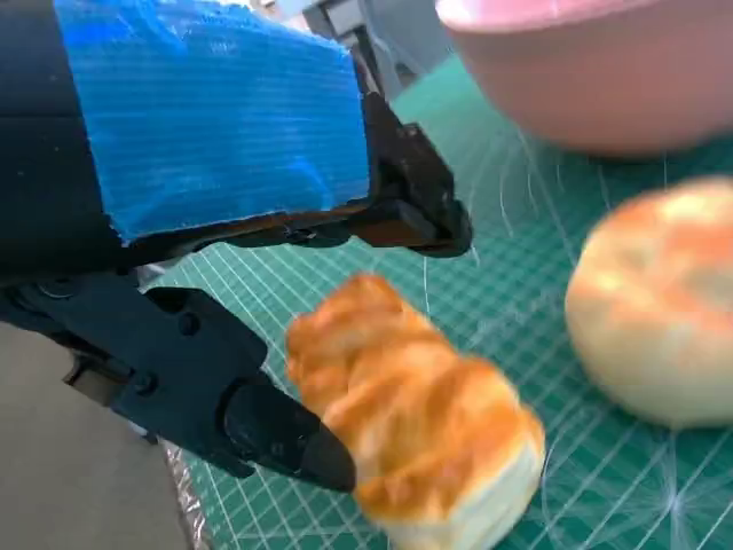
the oblong golden bread at pixel (411, 413) z-depth (centimetres) = 13.0
